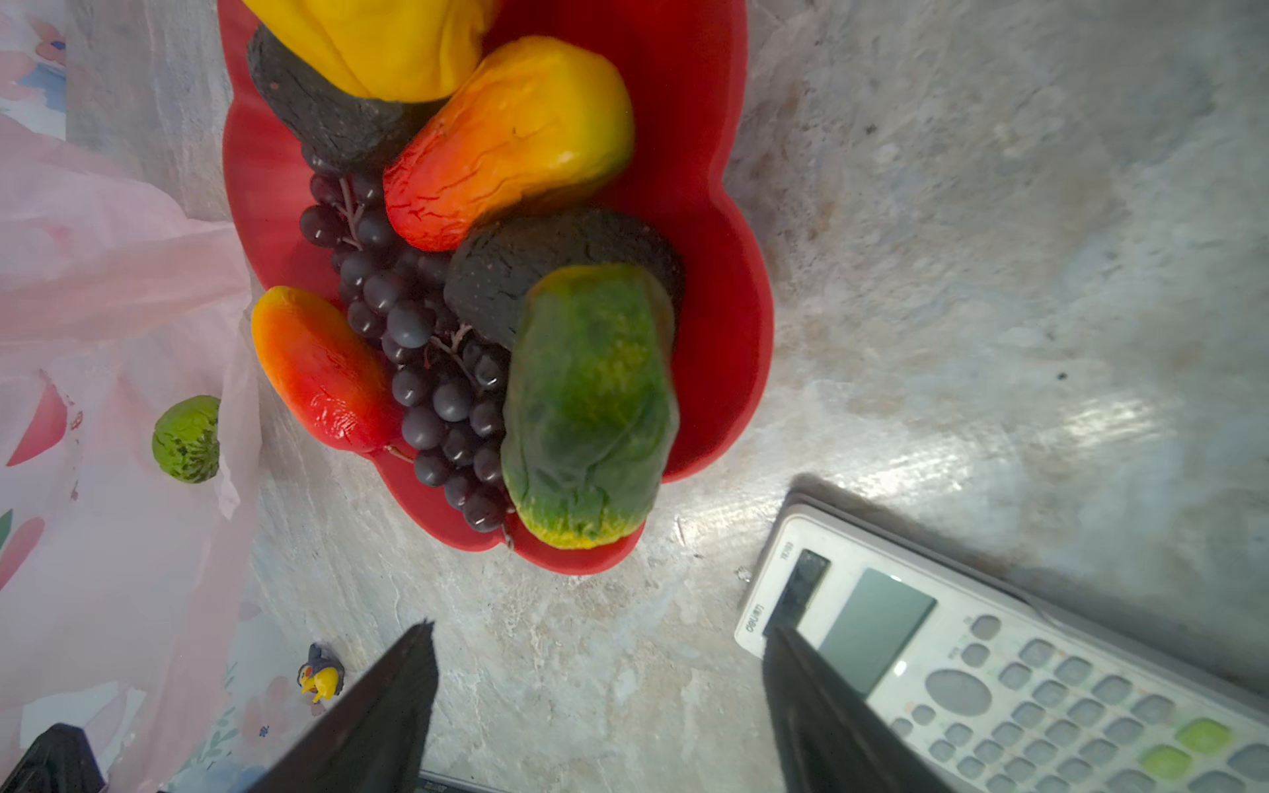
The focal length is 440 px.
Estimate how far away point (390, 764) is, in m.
0.08
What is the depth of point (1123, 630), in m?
0.14
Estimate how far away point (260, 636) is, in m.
0.67
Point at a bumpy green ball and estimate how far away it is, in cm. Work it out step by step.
Pixel: (187, 440)
Edges: (185, 482), (186, 400)
Apparent size = √((186 − 185)² + (482 − 400)²) = 82 px
Actual size ≈ 6.9 cm
Depth = focal length × actual size / apparent size = 440 × 6.9 / 82 = 37.0 cm
